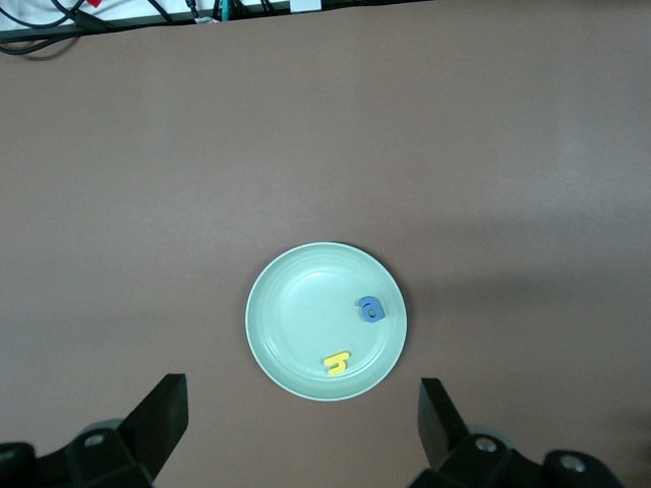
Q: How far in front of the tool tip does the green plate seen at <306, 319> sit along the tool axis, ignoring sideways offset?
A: Roughly 13.5 inches.
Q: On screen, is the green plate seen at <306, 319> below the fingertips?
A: No.
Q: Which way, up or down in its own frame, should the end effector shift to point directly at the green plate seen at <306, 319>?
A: Down.
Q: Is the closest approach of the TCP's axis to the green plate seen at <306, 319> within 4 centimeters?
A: no
